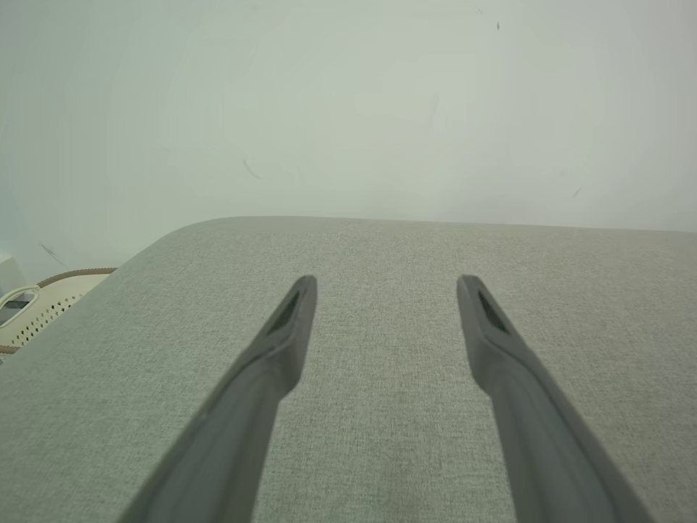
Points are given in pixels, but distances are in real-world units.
The spot at pixel (621, 272) from the spot at pixel (292, 331), distance? Tell me briefly.
Roughly 0.351m.
what depth is the spot at pixel (248, 394) at
Tell me briefly.
That's 0.072m.
What's the depth of the spot at pixel (621, 272) in this frame? Tell me briefly.
The depth is 0.311m.
If I'm looking through this camera, how far away is the spot at pixel (292, 331)? Tell me briefly.
I'd say 0.087m.
